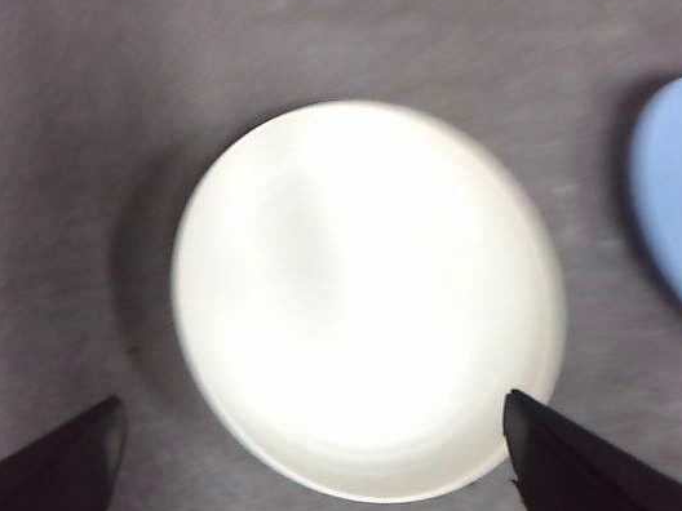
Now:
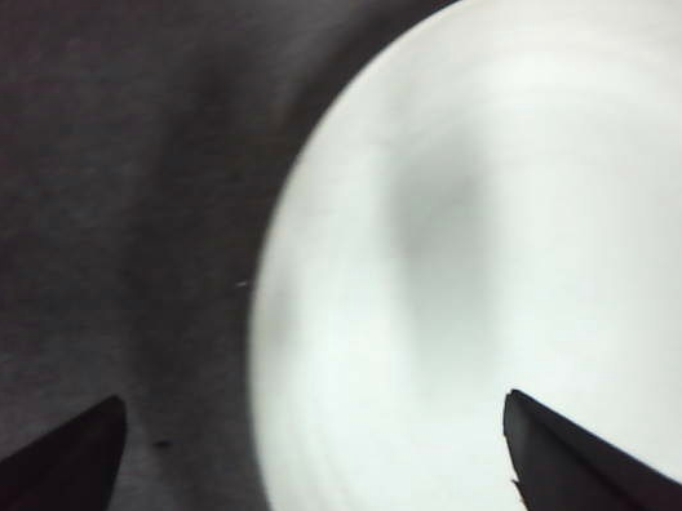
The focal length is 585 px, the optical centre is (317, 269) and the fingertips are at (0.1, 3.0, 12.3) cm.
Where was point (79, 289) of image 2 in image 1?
[87, 268]
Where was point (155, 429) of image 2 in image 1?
[129, 339]
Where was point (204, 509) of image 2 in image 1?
[158, 385]
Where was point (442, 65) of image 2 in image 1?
[277, 144]
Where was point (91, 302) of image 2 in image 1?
[93, 274]
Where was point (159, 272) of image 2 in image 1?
[129, 259]
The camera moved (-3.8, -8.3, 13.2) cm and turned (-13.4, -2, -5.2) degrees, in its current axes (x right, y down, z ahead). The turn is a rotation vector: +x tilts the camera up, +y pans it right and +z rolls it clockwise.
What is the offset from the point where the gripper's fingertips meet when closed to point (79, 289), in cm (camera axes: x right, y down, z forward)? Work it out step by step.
Match in image 1: (87, 268)
Lens distortion: small
Without the rotation = (87, 268) rotated by (13.4, 2, 5.2) degrees = (111, 109)
Disparity in y = 109 - 289 = -180 px
Pixels from centre = 109 - 269 = -160 px
Depth = (focal length * move down - pixels from centre * move ahead) / disparity = (585 * (-8.3) - (-160) * 13.2) / (-180) = (-4855.5 - (-2112)) / (-180) = -2743.5 / (-180) = 15.2 cm
Right of the camera = (x - centre x) * depth / focal length = (79 - 317) * 15.2 / 585 = -6.2 cm
Down from the camera = (y - centre y) * depth / focal length = (289 - 269) * 15.2 / 585 = 0.5 cm
Offset = (right, down, depth) - fingertips = (-6.2, 0.5, 15.2) - (0.1, 3.0, 12.3) = (-6.3, -2.5, 2.9) cm
Would the fingertips close on that exact spot? no
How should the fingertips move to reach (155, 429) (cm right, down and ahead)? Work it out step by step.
Match in image 1: (129, 339)
Lens distortion: small
Without the rotation = (129, 339) rotated by (13.4, 2, 5.2) degrees = (152, 185)
Disparity in y = 185 - 429 = -244 px
Pixels from centre = 185 - 269 = -84 px
Depth = (focal length * move down - pixels from centre * move ahead) / disparity = (585 * (-8.3) - (-84) * 13.2) / (-244) = (-4855.5 - (-1108.8)) / (-244) = -3746.7 / (-244) = 15.4 cm
Right of the camera = (x - centre x) * depth / focal length = (155 - 317) * 15.4 / 585 = -4.3 cm
Down from the camera = (y - centre y) * depth / focal length = (429 - 269) * 15.4 / 585 = 4.2 cm
Offset = (right, down, depth) - fingertips = (-4.3, 4.2, 15.4) - (0.1, 3.0, 12.3) = (-4.4, 1.2, 3.1) cm
Would the fingertips close on that exact spot? no
